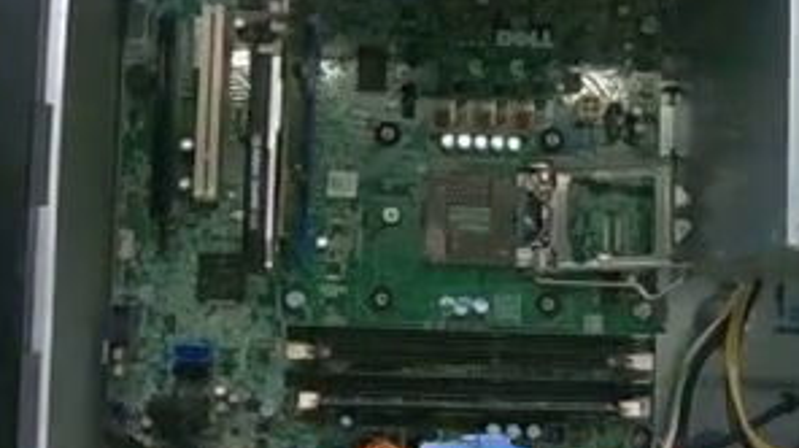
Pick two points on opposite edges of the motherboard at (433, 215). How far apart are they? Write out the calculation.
Real span ≈ 24.6 cm
Edges: (119, 197), (674, 230)
Apparent span = √((674 − 119)² + (230 − 197)²) = 556 px
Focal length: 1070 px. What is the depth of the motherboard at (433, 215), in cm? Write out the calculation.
Depth = focal length × real span / apparent span = 1070 × 24.6 / 556 = 47.3 cm
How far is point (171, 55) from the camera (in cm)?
47.7
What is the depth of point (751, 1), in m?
0.389
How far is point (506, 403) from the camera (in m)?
0.469
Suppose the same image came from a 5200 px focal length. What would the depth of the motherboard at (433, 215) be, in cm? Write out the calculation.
Depth = focal length × real span / apparent span = 5200 × 24.6 / 556 = 230.1 cm
